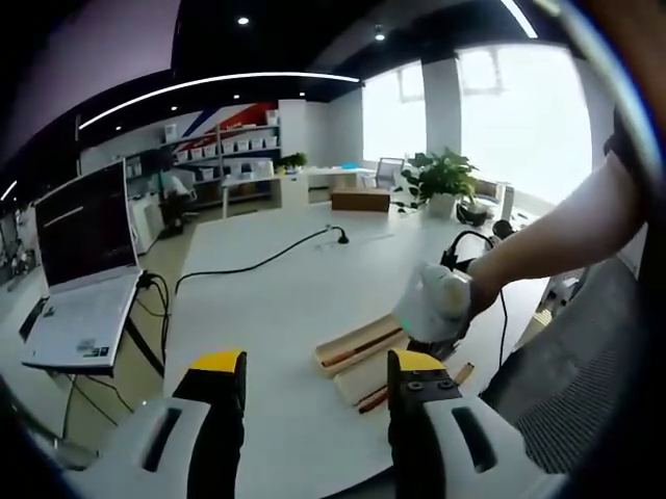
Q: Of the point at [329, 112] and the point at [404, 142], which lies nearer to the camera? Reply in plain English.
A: Comparing the point at [329, 112] with the point at [404, 142], the nearer to the camera is the point at [404, 142].
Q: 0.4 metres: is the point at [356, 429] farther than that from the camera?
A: no
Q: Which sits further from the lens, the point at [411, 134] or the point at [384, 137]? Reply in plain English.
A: Between the point at [384, 137] and the point at [411, 134], the more distant from the lens is the point at [384, 137].
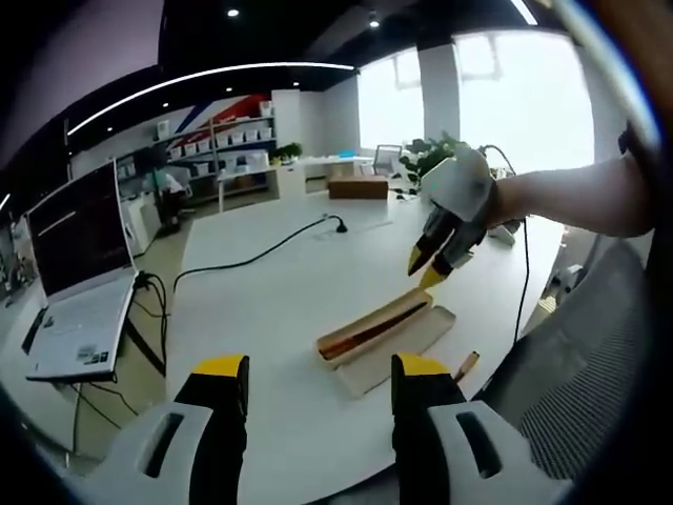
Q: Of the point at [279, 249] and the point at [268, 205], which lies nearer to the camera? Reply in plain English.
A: Comparing the point at [279, 249] with the point at [268, 205], the nearer to the camera is the point at [279, 249].
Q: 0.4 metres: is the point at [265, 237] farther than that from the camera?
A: yes
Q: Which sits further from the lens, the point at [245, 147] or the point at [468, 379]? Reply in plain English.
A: Between the point at [468, 379] and the point at [245, 147], the more distant from the lens is the point at [245, 147].
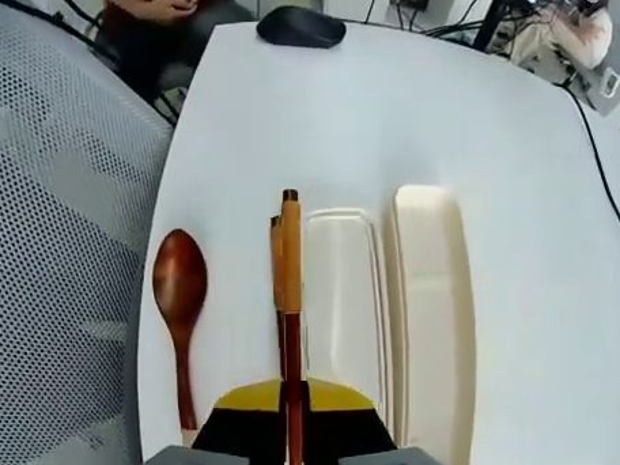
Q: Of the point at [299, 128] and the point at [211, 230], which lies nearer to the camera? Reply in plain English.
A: Comparing the point at [299, 128] with the point at [211, 230], the nearer to the camera is the point at [211, 230].
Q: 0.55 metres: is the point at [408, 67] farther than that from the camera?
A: no
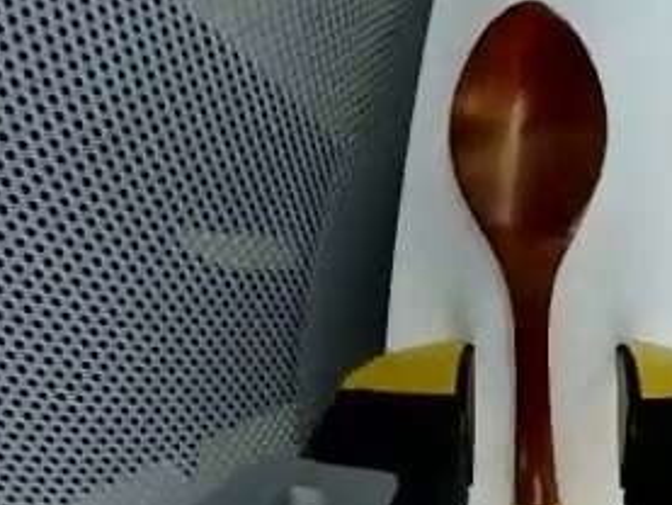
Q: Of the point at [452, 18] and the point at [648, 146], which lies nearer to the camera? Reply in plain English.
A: Comparing the point at [452, 18] with the point at [648, 146], the nearer to the camera is the point at [648, 146].
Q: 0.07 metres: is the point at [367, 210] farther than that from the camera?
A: yes
